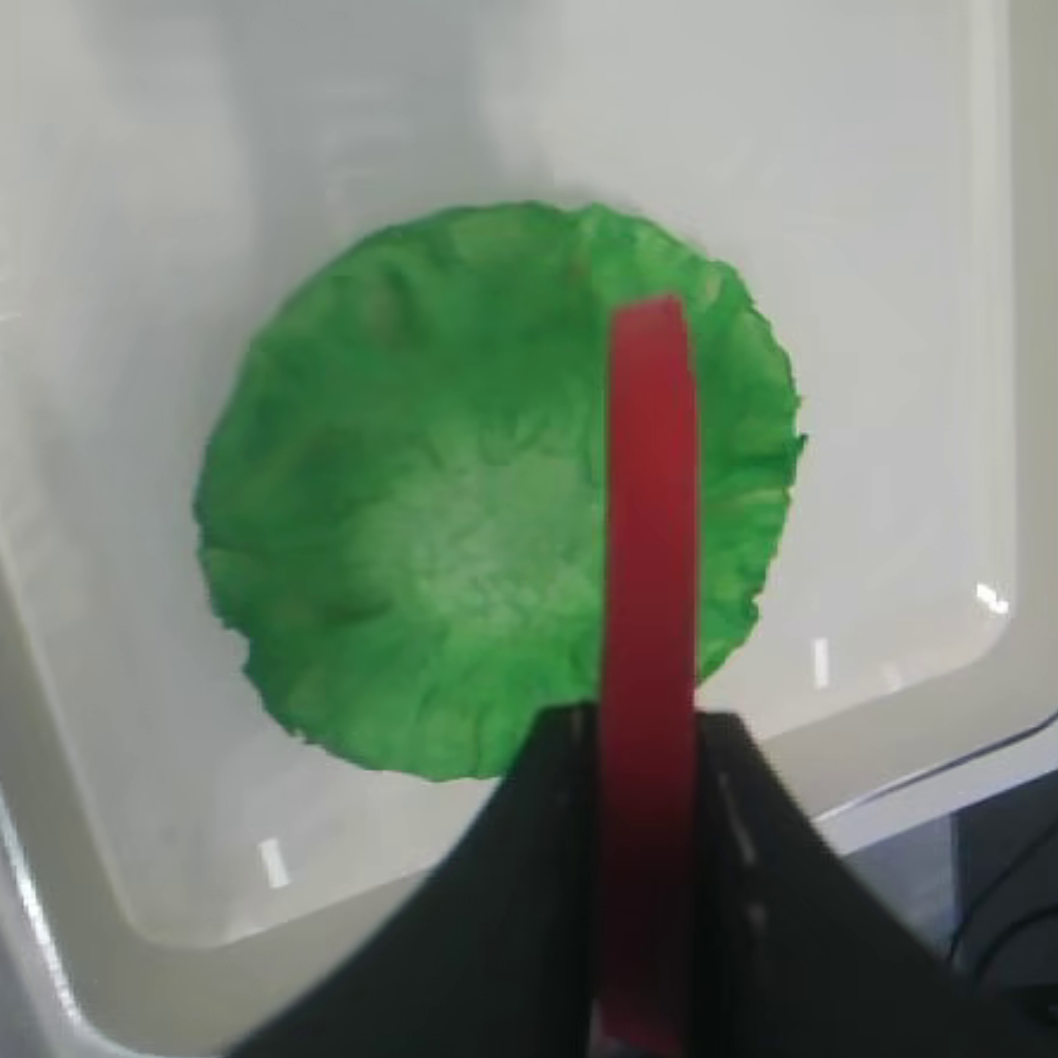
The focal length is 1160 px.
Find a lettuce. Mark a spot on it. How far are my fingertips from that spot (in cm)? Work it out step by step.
Where the fingertips would meet: at (642, 757), depth ≈ 12.1 cm
Lettuce: at (443, 519), depth ≈ 22.7 cm
Forward = object depth − fingertip depth = 22.7 − 12.1 = 10.6 cm
Right of the fingertips ≈ -3.8 cm
Down from the fingertips ≈ -2.2 cm
Distance = √(forward² + right² + down²) = √(10.6² + (-3.8)² + (-2.2)²) = 11.5 cm
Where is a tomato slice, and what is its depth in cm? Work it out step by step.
Position in the image: (650, 543)
Edge pixels: (642, 1051), (652, 300)
Apparent span = √((652 − 642)² + (1051 − 300)²) = 751 px
Actual span ≈ 6.7 cm
Depth = focal length × actual span ÷ apparent span = 1160 × 6.7 ÷ 751 = 10.3 cm
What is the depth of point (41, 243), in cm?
20.5
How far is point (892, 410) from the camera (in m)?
0.284
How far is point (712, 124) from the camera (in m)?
0.245
